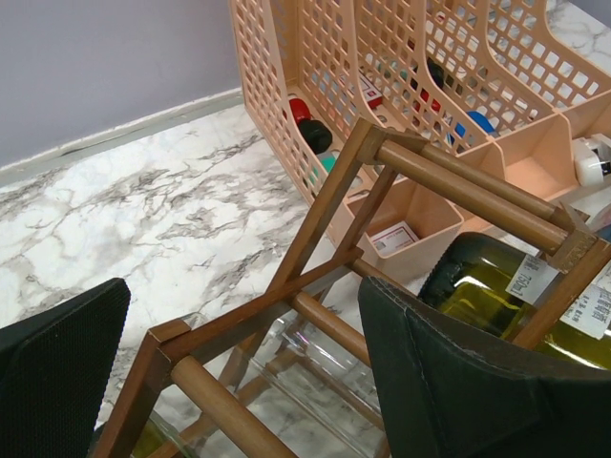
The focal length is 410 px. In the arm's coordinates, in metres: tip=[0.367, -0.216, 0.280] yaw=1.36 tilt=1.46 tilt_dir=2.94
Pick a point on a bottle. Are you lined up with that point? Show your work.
Bottle: at (487, 281)
Spot straight below the gripper: (274, 415)
Gap right in the image ≈ 0.125 m
Gap up in the image ≈ 0.036 m
Image right, in the arm's axes = (cos(yaw), sin(yaw)) = (cos(1.36), sin(1.36)) = (0.209, 0.978)
Image up, in the arm's axes = (-sin(yaw), cos(yaw)) = (-0.978, 0.209)
Move = gap right × image right + gap up × image up = 0.125 × (0.209, 0.978) + 0.036 × (-0.978, 0.209) = (-0.009, 0.130) m
Goal = tip + move = (0.367, -0.216) + (-0.009, 0.130) = (0.358, -0.086) m
Length of the move = √((-0.009)² + 0.130²) = 0.130 m
Lined up (within 0.02 m)? 0.130 ≥ 0.02, so no
